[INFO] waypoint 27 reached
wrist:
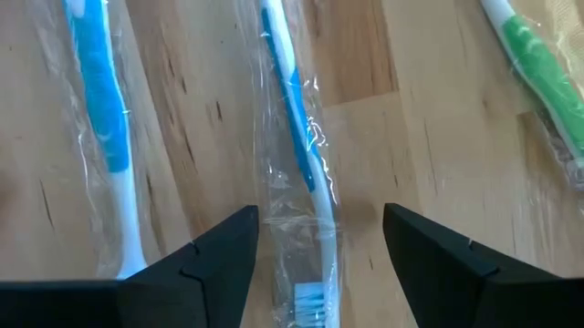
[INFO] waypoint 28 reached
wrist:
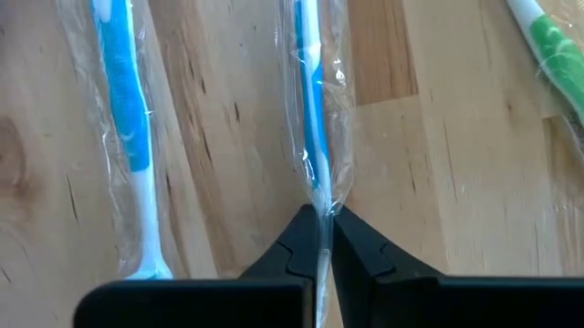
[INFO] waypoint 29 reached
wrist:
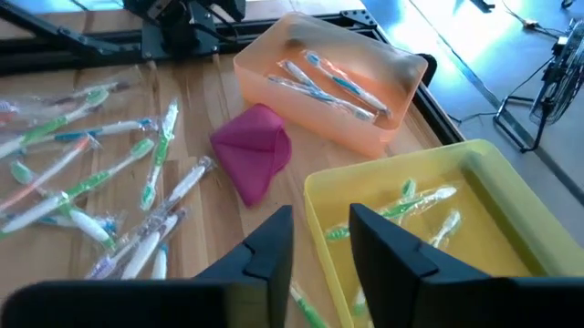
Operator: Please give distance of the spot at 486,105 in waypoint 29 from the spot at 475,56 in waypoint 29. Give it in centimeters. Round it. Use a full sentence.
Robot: The straight-line distance between the spot at 486,105 in waypoint 29 and the spot at 475,56 in waypoint 29 is 52cm.
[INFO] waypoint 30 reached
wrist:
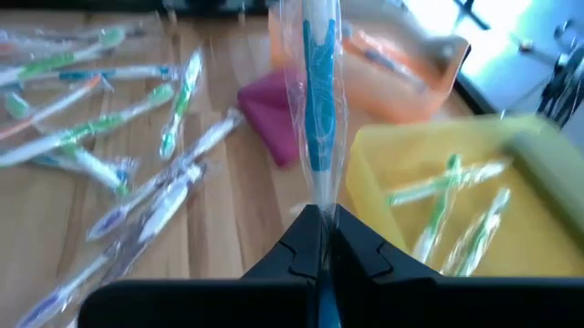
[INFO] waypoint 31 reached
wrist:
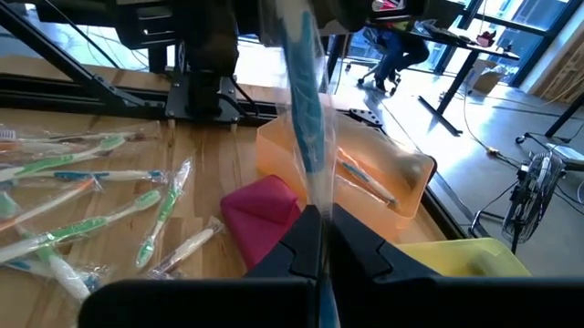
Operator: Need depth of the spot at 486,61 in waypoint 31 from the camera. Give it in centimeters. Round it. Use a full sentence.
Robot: The z-distance from the camera to the spot at 486,61 in waypoint 31 is 383cm.
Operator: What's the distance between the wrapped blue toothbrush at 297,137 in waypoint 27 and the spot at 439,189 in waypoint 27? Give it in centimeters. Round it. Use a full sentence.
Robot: Going straight from the wrapped blue toothbrush at 297,137 in waypoint 27 to the spot at 439,189 in waypoint 27 covers 6cm.
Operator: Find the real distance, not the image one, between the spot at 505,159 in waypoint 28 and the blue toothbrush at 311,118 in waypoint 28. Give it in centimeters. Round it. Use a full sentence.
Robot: From the spot at 505,159 in waypoint 28 to the blue toothbrush at 311,118 in waypoint 28 it is 7cm.
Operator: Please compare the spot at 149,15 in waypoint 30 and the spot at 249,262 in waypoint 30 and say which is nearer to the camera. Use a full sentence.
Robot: Of the spot at 149,15 in waypoint 30 and the spot at 249,262 in waypoint 30, the camera is closer to the spot at 249,262 in waypoint 30.
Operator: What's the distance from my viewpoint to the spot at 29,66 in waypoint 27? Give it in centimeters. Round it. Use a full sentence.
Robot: As far as I can tell, the spot at 29,66 in waypoint 27 is 9cm from the camera.
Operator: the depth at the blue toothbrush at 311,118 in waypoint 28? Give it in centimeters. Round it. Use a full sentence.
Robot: Seen from the camera, the blue toothbrush at 311,118 in waypoint 28 lies at a depth of 10cm.
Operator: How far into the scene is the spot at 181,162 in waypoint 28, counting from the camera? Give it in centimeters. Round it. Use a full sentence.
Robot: The estimated depth of the spot at 181,162 in waypoint 28 from the camera is 10cm.
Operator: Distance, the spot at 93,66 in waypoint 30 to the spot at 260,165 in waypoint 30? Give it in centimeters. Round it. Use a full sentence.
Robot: Taking depth into account, the spot at 93,66 in waypoint 30 and the spot at 260,165 in waypoint 30 are 25cm apart.
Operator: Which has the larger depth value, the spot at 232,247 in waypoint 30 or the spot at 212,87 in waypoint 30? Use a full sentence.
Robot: Of the spot at 232,247 in waypoint 30 and the spot at 212,87 in waypoint 30, the more remote from the camera is the spot at 212,87 in waypoint 30.
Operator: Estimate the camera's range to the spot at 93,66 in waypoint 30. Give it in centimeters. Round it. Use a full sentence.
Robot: The camera is separated from the spot at 93,66 in waypoint 30 by 36cm.
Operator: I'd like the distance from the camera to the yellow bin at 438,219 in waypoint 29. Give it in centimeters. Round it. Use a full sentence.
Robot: Relative to the camera, the yellow bin at 438,219 in waypoint 29 sits at a depth of 37cm.
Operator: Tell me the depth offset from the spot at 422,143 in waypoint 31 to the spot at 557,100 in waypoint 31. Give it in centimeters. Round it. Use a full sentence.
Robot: Subtracting the depth of the spot at 422,143 in waypoint 31 from that of the spot at 557,100 in waypoint 31 gives 170cm.
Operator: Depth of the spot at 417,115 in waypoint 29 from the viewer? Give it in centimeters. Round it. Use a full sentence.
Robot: The camera is separated from the spot at 417,115 in waypoint 29 by 49cm.
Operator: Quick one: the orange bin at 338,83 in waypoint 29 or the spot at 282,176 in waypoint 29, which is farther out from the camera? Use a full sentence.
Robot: Of the spot at 282,176 in waypoint 29 and the orange bin at 338,83 in waypoint 29, the more remote from the camera is the orange bin at 338,83 in waypoint 29.
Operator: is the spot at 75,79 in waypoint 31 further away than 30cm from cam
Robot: yes
